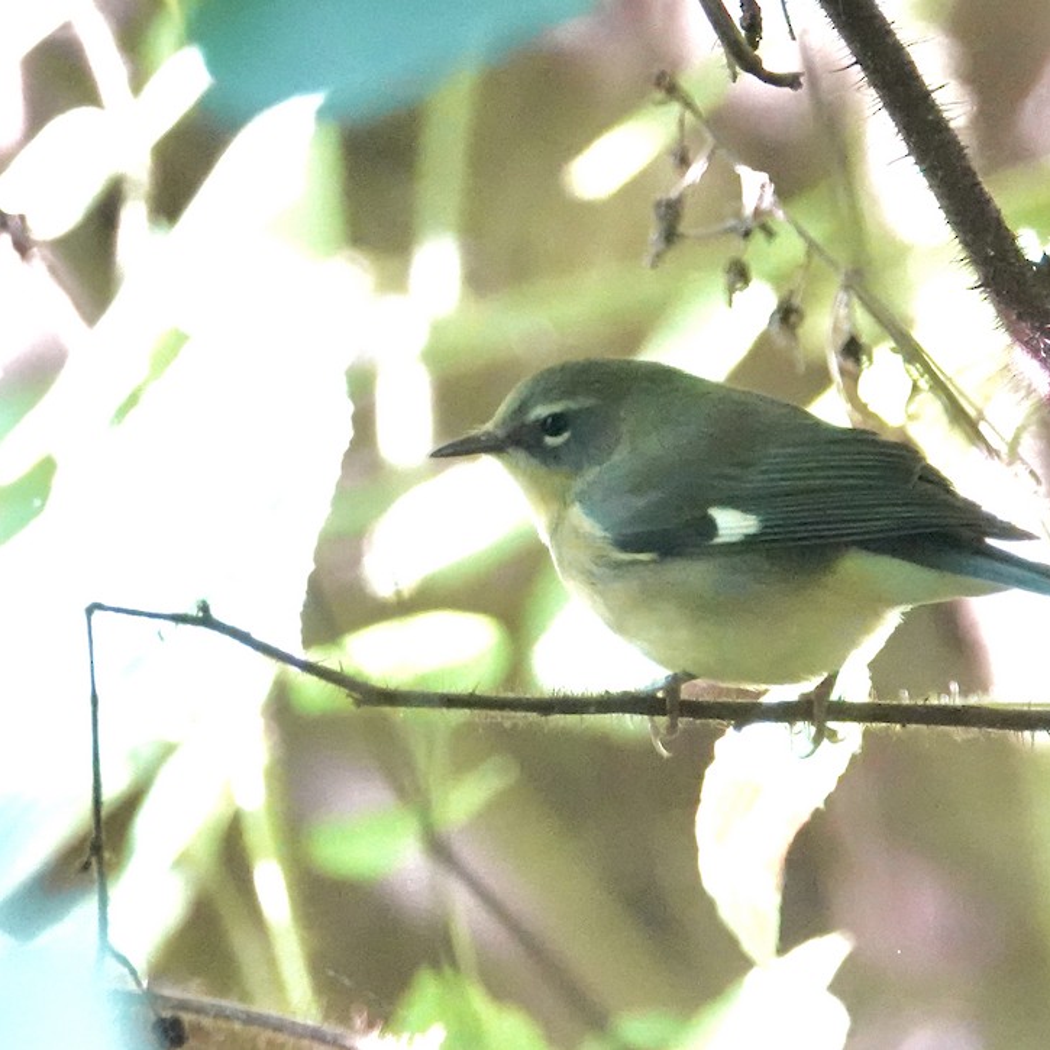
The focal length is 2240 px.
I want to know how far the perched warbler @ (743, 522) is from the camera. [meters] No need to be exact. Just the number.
0.41
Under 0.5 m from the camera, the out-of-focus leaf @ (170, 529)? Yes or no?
Yes.
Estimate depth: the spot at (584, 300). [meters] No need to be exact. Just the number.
0.50
